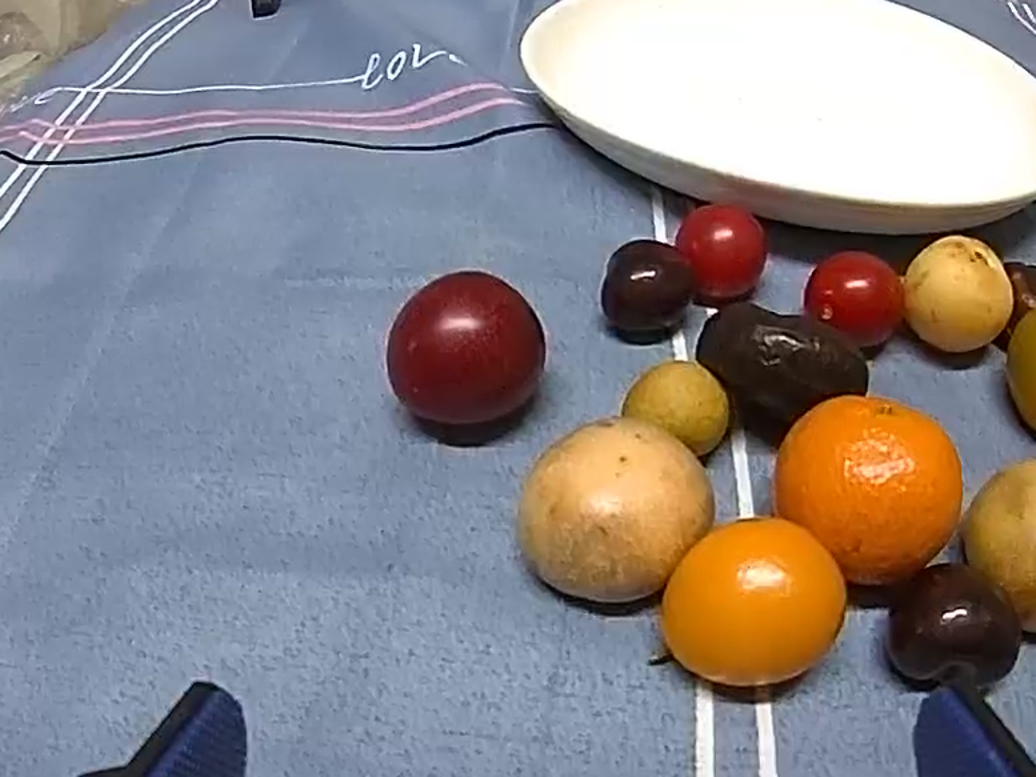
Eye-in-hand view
Width-wise, the dark red plum comes in at 0.042 m.
When the tan round fruit and the blue striped tabletop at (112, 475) are compared by distance to the camera, the closer is the tan round fruit.
Seen from the camera, the dark red plum lies at a depth of 0.204 m.
